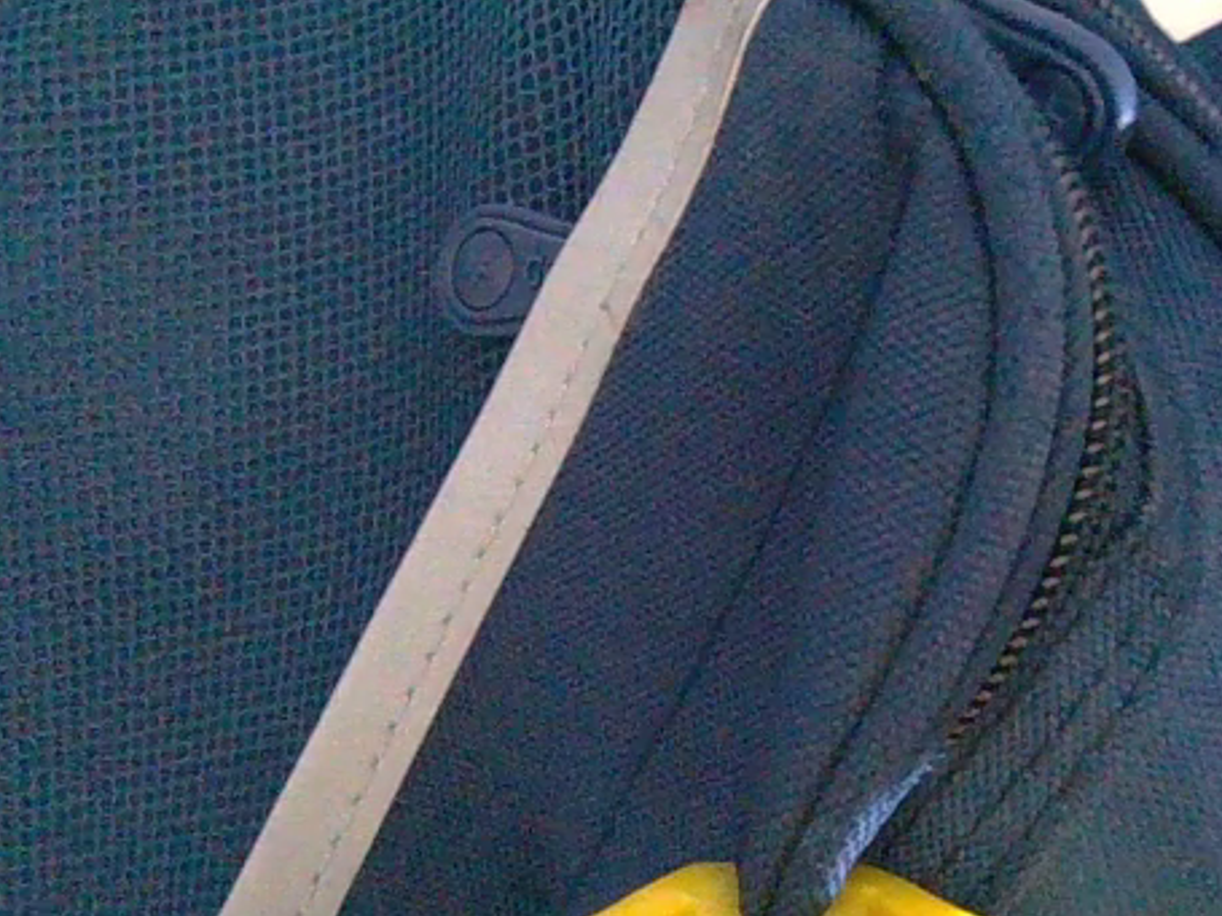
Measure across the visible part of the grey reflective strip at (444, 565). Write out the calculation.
Real size ≈ 1.0 cm
Edge pixels: (409, 548), (496, 591)
Size in pixels = sqrt((496 - 409)^2 + (591 - 548)^2) = 97 px
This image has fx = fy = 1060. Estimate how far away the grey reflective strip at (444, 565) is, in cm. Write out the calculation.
Distance from the camera = focal length * real size / size in pixels = 1060 * 1.0 / 97 = 10.9 cm
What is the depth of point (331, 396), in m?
0.12
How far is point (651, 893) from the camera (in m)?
0.09
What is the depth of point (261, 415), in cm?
11.6
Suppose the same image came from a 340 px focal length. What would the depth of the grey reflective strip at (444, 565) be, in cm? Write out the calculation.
Distance from the camera = focal length * real size / size in pixels = 340 * 1.0 / 97 = 3.5 cm
